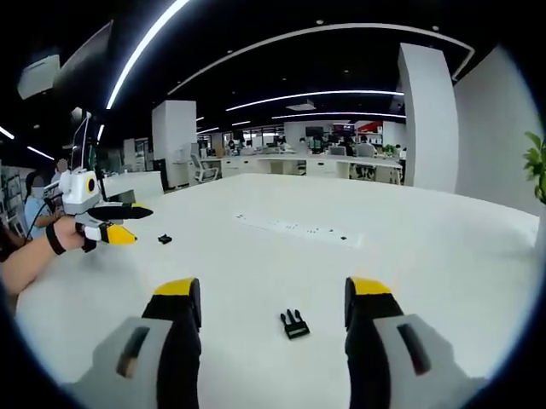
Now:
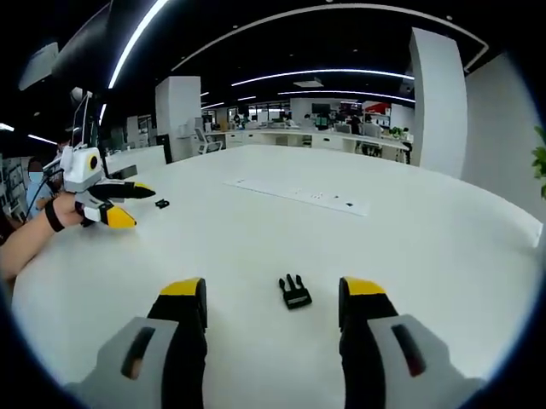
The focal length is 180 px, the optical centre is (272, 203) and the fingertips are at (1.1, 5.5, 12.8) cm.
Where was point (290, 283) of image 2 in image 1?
[290, 317]
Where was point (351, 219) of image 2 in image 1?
[346, 251]
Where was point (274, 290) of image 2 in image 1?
[275, 324]
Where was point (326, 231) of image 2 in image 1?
[322, 266]
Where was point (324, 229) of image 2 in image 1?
[320, 265]
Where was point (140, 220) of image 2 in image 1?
[140, 240]
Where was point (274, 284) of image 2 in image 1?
[275, 318]
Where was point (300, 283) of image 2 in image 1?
[299, 316]
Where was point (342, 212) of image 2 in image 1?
[337, 246]
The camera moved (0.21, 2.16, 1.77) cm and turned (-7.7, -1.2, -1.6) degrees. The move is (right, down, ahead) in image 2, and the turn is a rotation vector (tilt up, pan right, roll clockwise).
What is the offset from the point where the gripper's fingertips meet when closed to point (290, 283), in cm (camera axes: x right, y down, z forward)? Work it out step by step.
Match in image 1: (290, 317)
Lens distortion: too large to triangulate
Estimated depth ≈ 13.9 cm
Right of the camera ≈ 1.5 cm
Down from the camera ≈ 6.6 cm
Offset = (right, down, depth) - fingertips = (1.5, 6.6, 13.9) - (1.1, 5.5, 12.8) = (0.4, 1.1, 1.1) cm
Would closing now pinch that exact spot? maybe
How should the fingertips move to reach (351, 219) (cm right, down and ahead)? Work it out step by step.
Match in image 1: (346, 251)
Lens distortion: too large to triangulate
Estimated depth ≈ 25.1 cm
Right of the camera ≈ 12.0 cm
Down from the camera ≈ 2.3 cm
Offset = (right, down, depth) - fingertips = (12.0, 2.3, 25.1) - (1.1, 5.5, 12.8) = (10.9, -3.2, 12.3) cm
Would closing now pinch that exact spot? no
